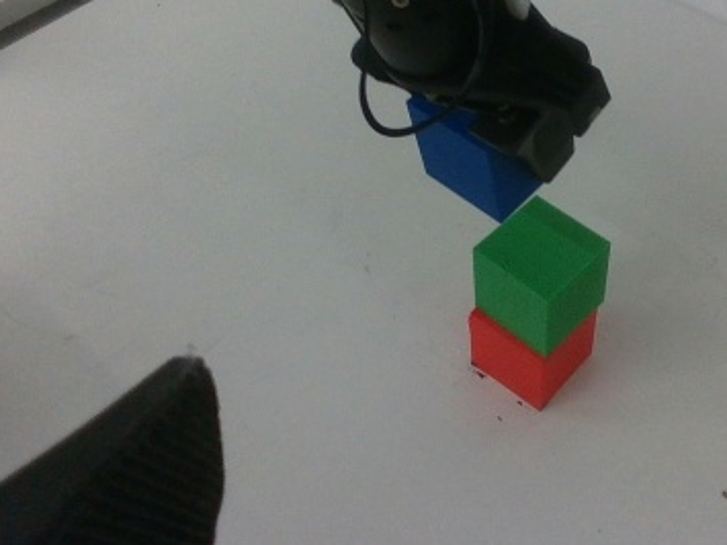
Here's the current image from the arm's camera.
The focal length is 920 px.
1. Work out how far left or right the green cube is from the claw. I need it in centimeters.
3.8 centimetres to the right.
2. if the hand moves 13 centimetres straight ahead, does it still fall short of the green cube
Yes.
